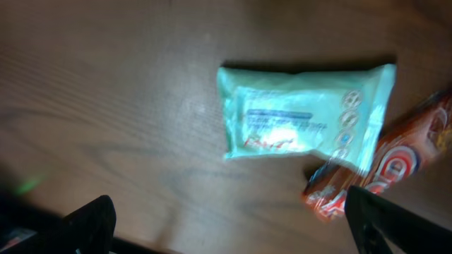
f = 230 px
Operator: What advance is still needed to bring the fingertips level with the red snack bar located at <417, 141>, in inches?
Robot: 3.3 in
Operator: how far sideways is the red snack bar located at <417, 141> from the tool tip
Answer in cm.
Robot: 14.8 cm to the right
